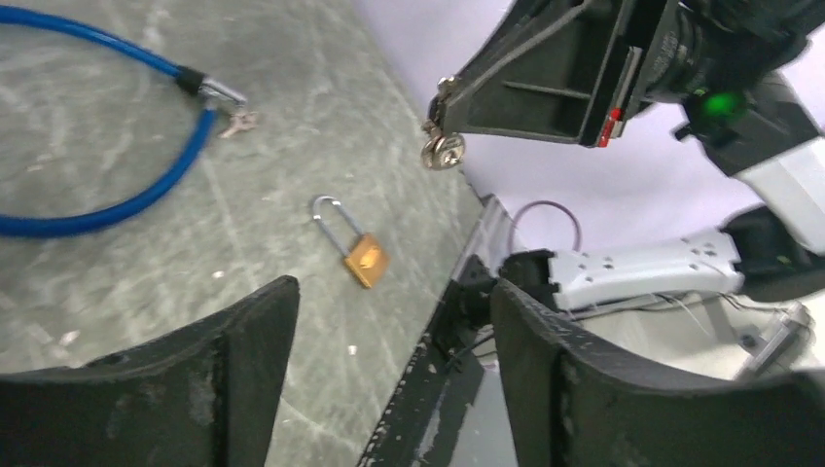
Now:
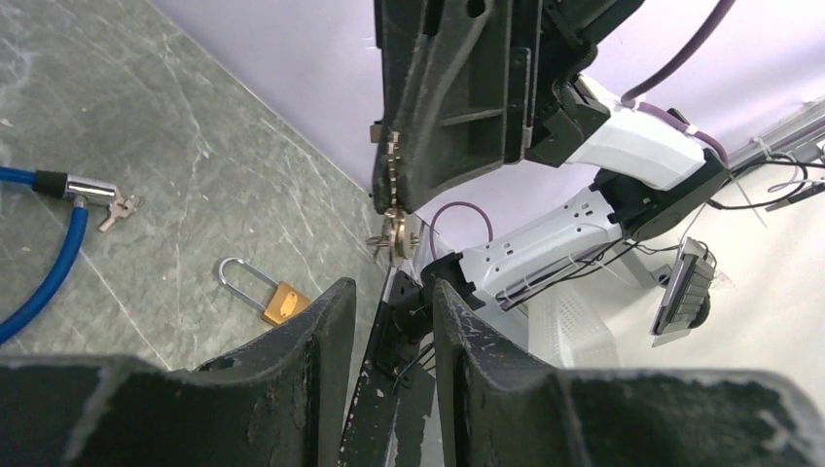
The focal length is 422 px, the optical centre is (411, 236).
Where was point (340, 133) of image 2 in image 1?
hidden
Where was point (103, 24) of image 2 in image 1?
out of view
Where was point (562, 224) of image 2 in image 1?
[675, 255]
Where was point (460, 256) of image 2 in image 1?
[551, 254]
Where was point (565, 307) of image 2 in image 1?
[623, 338]
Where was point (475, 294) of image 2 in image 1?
[555, 296]
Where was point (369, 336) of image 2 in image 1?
[434, 310]
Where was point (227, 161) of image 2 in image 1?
[341, 102]
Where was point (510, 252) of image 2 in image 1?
[607, 266]
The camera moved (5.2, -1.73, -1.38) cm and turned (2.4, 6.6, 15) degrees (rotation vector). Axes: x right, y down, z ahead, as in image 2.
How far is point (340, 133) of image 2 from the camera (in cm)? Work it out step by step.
In image 1: hidden, so can't triangulate
Estimated depth ~ 78.9 cm
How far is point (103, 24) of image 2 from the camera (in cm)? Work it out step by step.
In image 1: out of view, so can't triangulate
Estimated depth ~ 55.6 cm
